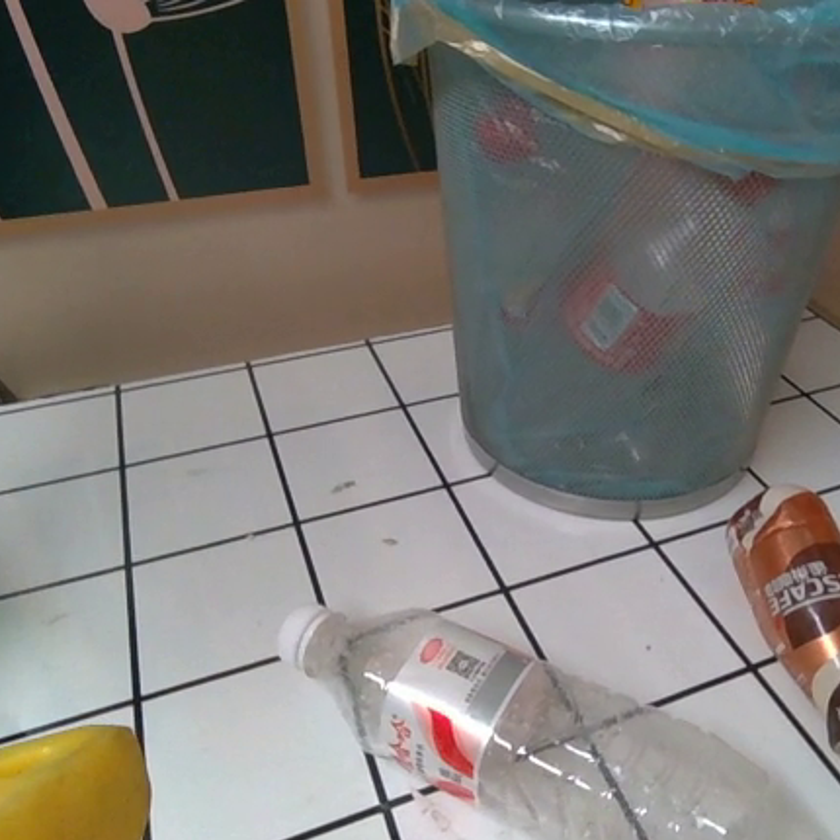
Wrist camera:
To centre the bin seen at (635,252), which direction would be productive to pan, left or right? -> right
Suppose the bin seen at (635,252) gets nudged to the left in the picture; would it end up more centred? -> yes
